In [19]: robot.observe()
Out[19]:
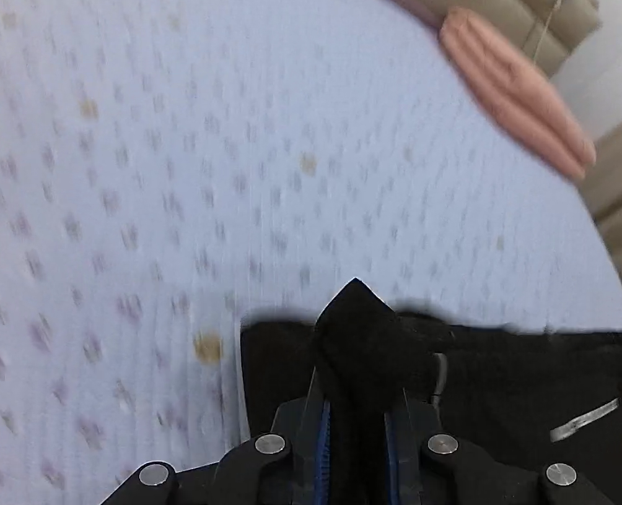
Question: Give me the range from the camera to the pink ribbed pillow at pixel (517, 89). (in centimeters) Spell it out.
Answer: eighty-five centimetres

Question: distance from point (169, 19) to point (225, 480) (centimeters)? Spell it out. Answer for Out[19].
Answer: fifty-one centimetres

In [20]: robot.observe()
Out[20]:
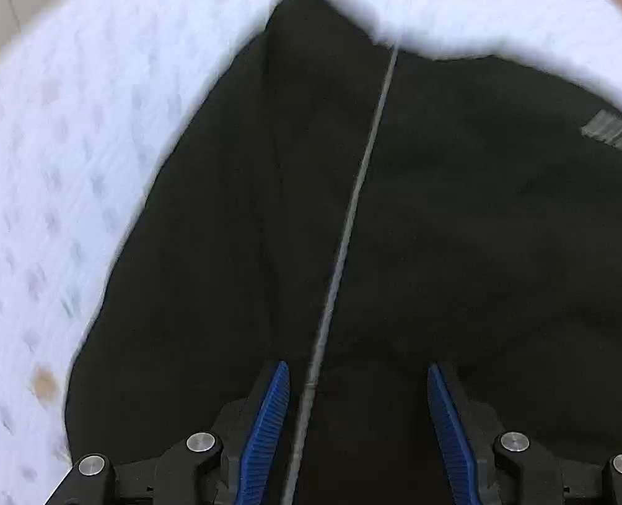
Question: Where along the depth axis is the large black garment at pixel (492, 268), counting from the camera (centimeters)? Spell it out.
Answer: fourteen centimetres

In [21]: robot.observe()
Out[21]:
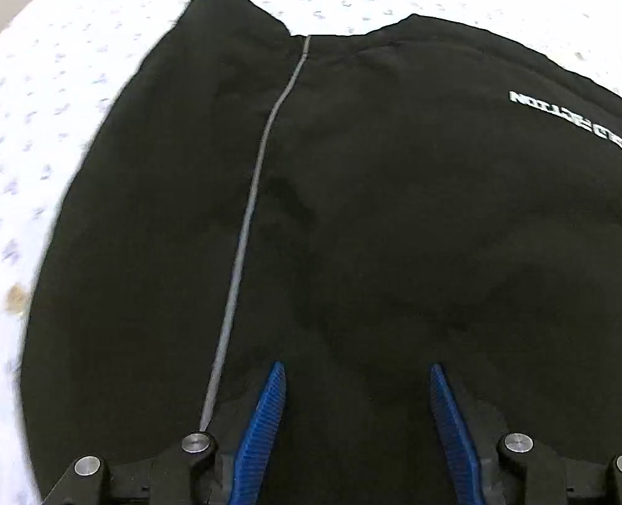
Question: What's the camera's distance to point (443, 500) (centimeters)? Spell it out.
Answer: twelve centimetres

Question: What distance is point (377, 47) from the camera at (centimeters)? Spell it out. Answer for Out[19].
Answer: seventy-one centimetres

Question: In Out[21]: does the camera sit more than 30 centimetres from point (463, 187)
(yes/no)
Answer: no

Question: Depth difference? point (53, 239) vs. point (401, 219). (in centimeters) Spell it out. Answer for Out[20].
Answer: five centimetres

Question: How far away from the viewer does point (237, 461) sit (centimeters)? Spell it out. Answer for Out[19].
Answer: seven centimetres

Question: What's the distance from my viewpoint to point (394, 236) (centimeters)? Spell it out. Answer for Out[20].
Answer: fifteen centimetres

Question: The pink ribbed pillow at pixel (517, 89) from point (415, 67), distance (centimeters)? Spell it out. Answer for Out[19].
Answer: thirty-two centimetres

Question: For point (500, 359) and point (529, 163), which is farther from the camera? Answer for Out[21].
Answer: point (529, 163)

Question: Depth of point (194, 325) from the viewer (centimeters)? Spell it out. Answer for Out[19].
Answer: twenty-four centimetres

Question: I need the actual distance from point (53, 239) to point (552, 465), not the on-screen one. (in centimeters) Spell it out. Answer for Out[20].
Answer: twenty-six centimetres

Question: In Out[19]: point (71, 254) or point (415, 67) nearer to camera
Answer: point (71, 254)

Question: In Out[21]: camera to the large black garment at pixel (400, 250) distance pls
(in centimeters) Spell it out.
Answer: sixteen centimetres

